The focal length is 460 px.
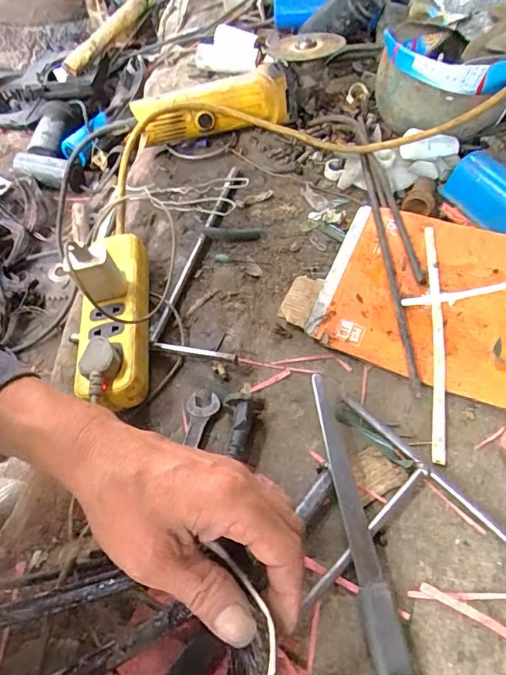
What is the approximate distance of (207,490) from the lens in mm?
241

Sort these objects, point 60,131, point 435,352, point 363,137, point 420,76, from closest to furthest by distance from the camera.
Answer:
1. point 435,352
2. point 420,76
3. point 363,137
4. point 60,131

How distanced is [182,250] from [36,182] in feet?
1.483

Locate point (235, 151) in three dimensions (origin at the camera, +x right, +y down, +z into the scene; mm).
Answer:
(-23, -252, 636)

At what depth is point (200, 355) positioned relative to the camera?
0.439 m

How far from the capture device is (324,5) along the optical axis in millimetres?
737

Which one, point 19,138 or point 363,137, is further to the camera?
point 19,138

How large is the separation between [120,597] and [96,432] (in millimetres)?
153

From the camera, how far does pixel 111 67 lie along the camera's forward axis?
0.981 m

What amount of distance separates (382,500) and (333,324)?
169mm

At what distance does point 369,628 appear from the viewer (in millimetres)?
307

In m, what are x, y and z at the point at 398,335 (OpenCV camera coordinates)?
(0.142, -0.001, 0.447)

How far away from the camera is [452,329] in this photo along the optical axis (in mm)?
453

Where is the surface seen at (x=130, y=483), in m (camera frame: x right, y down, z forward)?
(-0.062, 0.074, 0.238)

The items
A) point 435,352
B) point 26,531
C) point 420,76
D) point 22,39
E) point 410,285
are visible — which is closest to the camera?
point 26,531

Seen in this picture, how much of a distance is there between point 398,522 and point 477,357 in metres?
0.177

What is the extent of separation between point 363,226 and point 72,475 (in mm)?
418

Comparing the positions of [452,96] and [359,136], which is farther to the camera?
[359,136]

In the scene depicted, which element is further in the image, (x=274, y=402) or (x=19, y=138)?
(x=19, y=138)

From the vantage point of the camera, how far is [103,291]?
0.438 meters

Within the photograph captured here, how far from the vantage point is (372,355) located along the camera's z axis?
1.437 ft

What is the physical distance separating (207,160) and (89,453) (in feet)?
1.630

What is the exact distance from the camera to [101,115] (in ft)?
2.901
